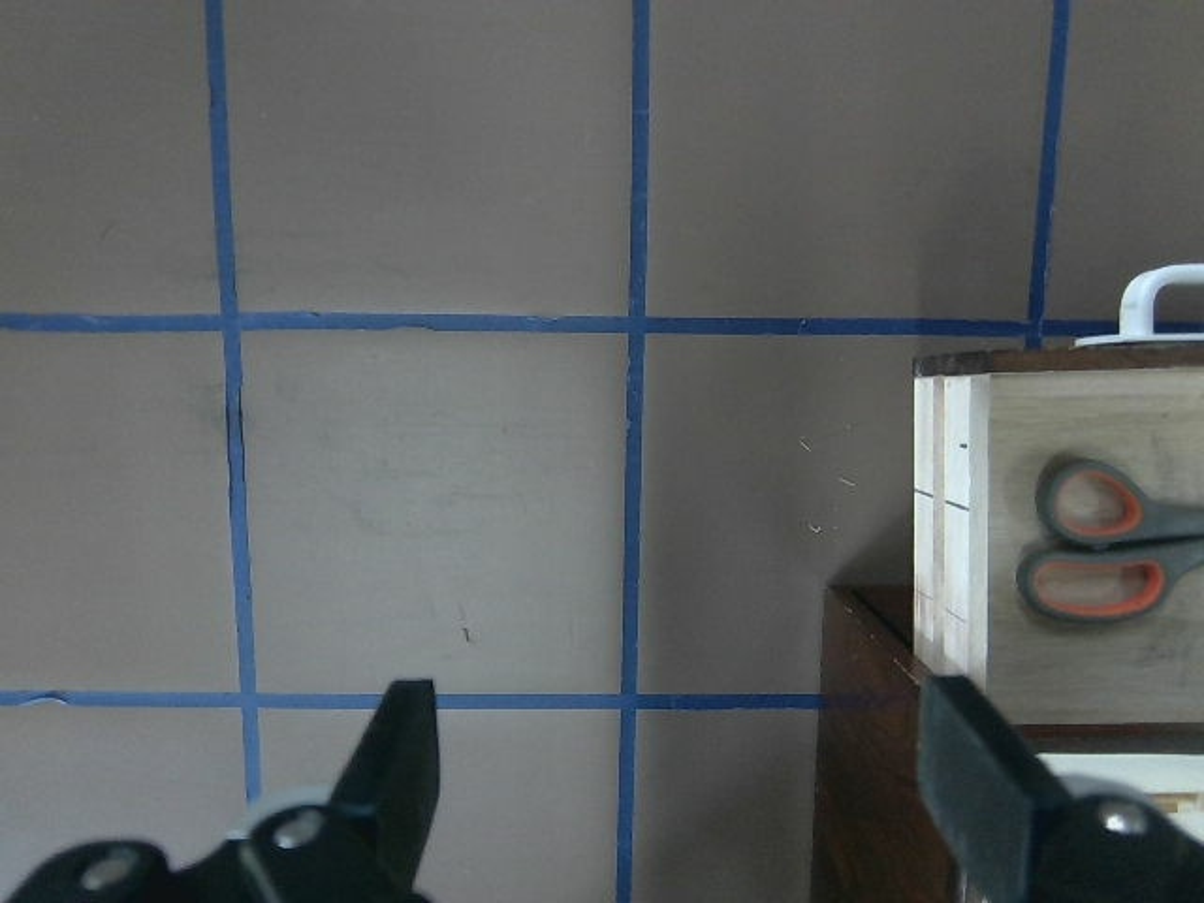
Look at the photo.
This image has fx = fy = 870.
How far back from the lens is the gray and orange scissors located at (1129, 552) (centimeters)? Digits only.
40.6
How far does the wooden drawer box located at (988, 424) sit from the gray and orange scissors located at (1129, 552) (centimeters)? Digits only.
10.6
